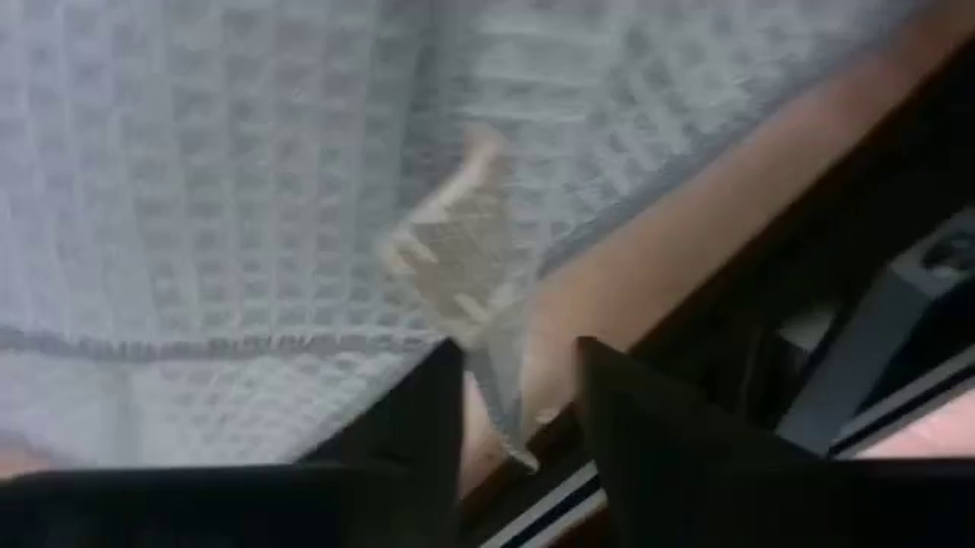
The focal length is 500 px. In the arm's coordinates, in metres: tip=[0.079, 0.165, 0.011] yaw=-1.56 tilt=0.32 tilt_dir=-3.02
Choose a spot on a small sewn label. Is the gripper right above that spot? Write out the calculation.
Small sewn label: at (456, 261)
Where the gripper would land: (526, 320)
Gap right in the image ~ -0.016 m
Gap up in the image ~ 0.017 m
Image right, in the arm's axes = (cos(yaw), sin(yaw)) = (cos(-1.56), sin(-1.56)) = (0.011, -1.000)
Image up, in the arm's axes = (-sin(yaw), cos(yaw)) = (1.000, 0.011)
Move = gap right * image right + gap up * image up = -0.016 * (0.011, -1.000) + 0.017 * (1.000, 0.011) = (0.017, 0.016) m
New position = tip + move = (0.079, 0.165) + (0.017, 0.016) = (0.096, 0.181) m
Length of the move = sqrt(0.017**2 + 0.016**2) = 0.023 m
Lined up (within 0.02 m)? 0.023 >= 0.02, so no
